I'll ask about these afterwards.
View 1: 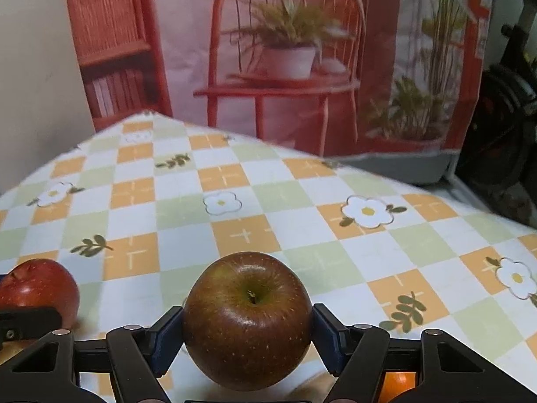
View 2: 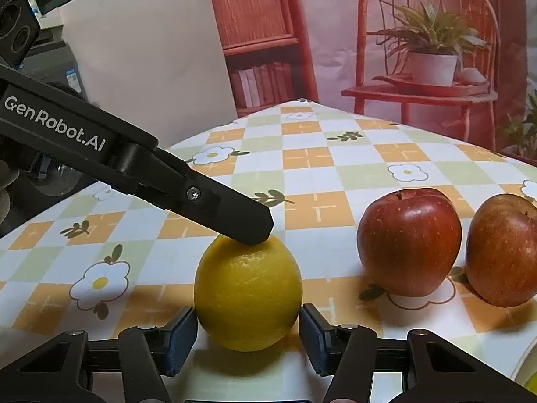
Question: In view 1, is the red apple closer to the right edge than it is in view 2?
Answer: No

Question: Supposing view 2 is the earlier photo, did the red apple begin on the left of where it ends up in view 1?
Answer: No

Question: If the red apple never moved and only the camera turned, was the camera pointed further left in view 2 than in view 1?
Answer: Yes

